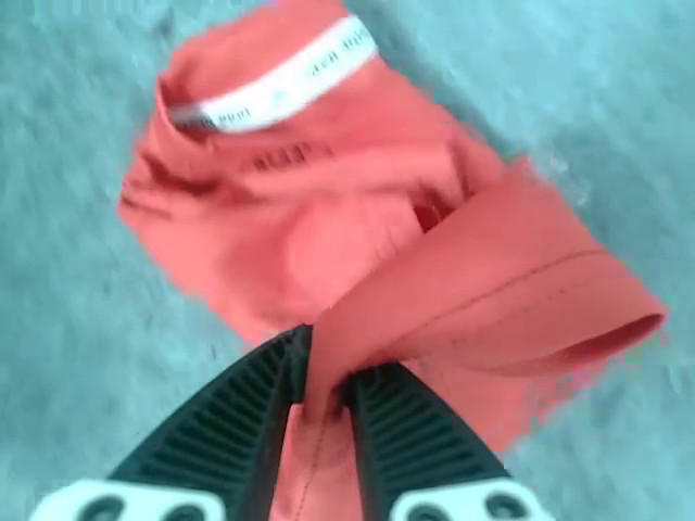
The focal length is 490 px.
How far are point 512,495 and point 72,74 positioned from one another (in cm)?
18.2

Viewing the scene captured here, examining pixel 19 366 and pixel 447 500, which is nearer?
pixel 447 500

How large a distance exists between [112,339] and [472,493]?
0.572 feet

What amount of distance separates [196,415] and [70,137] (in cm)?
13.2

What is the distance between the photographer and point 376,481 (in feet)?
0.269

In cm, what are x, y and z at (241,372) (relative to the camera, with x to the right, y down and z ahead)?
(-2.2, 2.5, 10.8)

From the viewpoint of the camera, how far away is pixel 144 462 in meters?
0.081

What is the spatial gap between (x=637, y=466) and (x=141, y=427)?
230 millimetres

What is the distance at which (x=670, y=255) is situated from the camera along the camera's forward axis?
0.196 meters

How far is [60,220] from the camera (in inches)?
7.44

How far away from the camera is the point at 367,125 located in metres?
0.157

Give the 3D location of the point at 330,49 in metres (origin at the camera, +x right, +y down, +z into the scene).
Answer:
(-0.004, -0.065, 0.155)

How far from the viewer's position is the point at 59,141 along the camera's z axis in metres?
0.179

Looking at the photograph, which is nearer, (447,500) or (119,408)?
(447,500)

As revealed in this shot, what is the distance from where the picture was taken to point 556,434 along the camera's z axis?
0.225m

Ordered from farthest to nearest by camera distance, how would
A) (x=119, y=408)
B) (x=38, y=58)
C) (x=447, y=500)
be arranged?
(x=119, y=408) > (x=38, y=58) > (x=447, y=500)

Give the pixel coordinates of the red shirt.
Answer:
[325,216]

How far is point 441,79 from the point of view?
6.75 inches
